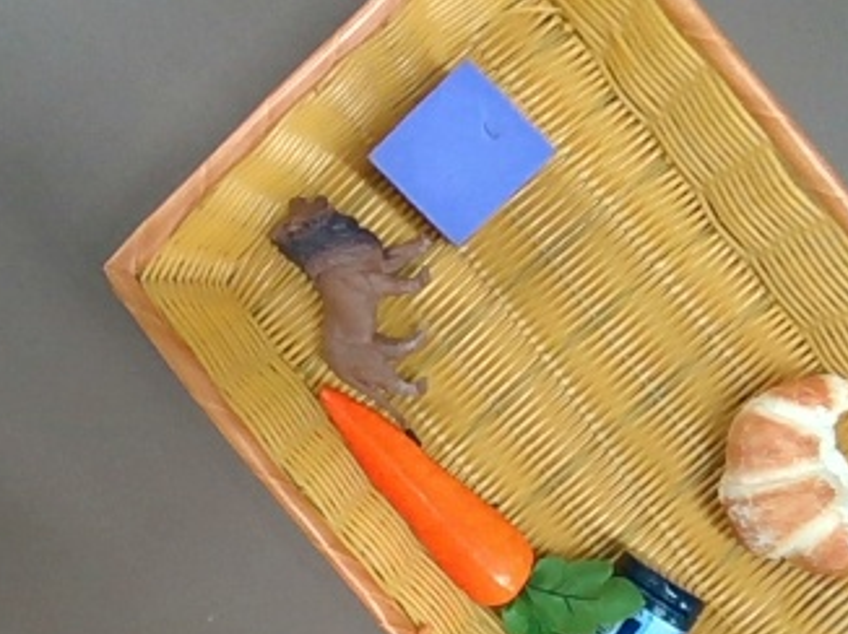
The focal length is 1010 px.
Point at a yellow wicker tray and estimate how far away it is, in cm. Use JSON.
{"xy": [688, 263], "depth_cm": 50.9}
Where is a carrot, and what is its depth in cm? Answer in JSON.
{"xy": [479, 549], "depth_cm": 50.2}
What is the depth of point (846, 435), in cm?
50.5
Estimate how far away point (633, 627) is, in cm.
48.8
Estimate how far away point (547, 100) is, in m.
0.502
